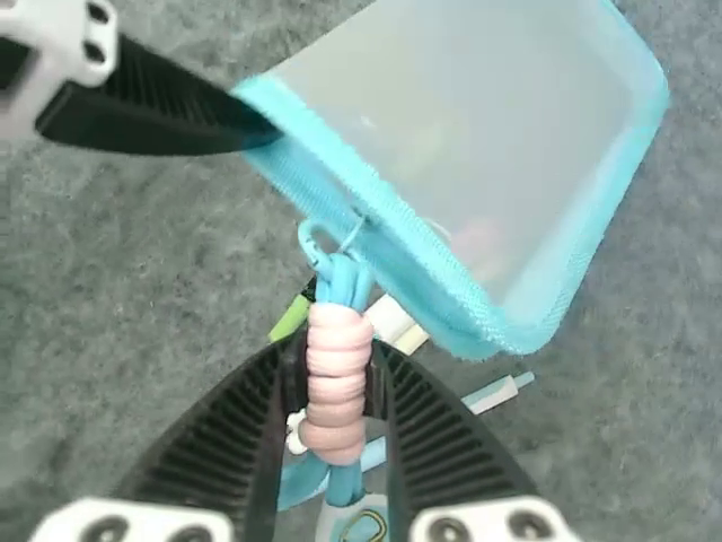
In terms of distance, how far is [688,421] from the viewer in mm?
283

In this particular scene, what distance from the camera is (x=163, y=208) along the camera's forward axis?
24.3cm

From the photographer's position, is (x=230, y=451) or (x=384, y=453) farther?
(x=384, y=453)

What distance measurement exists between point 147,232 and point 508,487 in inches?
8.27

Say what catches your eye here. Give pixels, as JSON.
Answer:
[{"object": "pouch", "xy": [473, 147]}]

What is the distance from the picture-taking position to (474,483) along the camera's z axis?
3.39 inches

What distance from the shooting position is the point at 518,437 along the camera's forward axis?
26.7cm

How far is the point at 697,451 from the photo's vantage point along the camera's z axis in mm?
283

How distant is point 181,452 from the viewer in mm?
88

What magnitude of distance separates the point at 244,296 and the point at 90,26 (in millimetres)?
156

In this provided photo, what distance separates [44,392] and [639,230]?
312 mm

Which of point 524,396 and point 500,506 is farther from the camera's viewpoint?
point 524,396

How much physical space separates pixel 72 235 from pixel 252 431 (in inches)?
7.36

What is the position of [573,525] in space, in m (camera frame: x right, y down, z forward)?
(0.107, 0.134, 0.270)

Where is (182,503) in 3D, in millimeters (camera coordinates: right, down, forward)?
(-29, 36, 79)

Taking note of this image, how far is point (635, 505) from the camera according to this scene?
27.6 centimetres

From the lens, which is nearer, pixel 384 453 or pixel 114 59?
pixel 114 59

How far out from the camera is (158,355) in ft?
0.789
